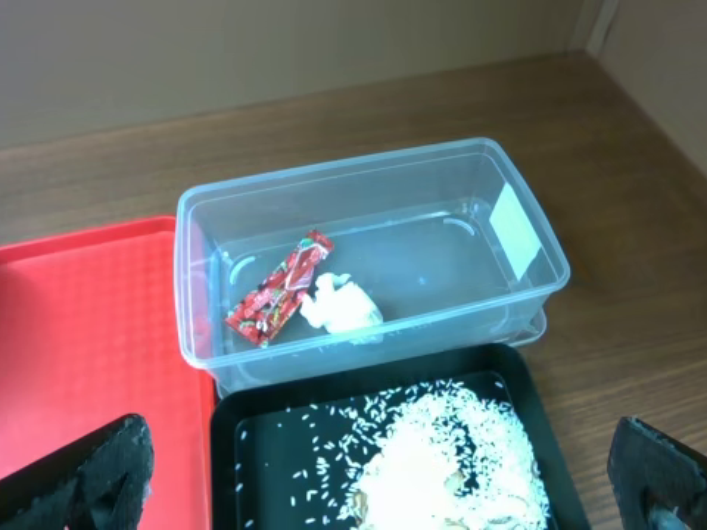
nearer the camera, pixel column 354, row 89 or pixel column 386, row 477: Pixel column 386, row 477.
distant one of pixel column 469, row 463, pixel column 71, row 489: Pixel column 469, row 463.
pixel column 360, row 31 camera range: 0.63 m.
depth diff pixel column 192, row 131 - pixel column 302, row 402: 0.22 m.
